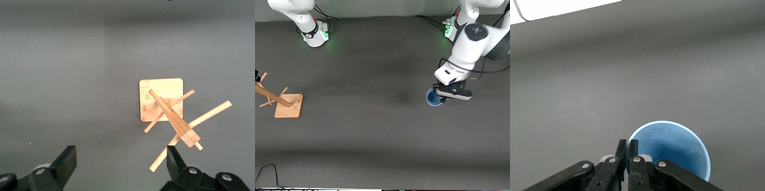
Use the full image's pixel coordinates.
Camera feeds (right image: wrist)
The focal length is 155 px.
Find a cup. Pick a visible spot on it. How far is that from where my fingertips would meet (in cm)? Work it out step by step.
Where the fingertips would meet: at (628, 155), depth ~ 16.4 cm
Cup: at (671, 145), depth ~ 18.2 cm
Forward = object depth - fingertip depth = 18.2 - 16.4 = 1.8 cm
Right of the fingertips ~ 4.9 cm
Down from the fingertips ~ -0.5 cm
Straight-line distance = sqrt(forward**2 + right**2 + down**2) = sqrt(1.8**2 + 4.9**2 + (-0.5)**2) = 5.2 cm
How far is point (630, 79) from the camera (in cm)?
44.8
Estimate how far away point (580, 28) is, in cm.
47.6
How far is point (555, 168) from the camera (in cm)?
40.8
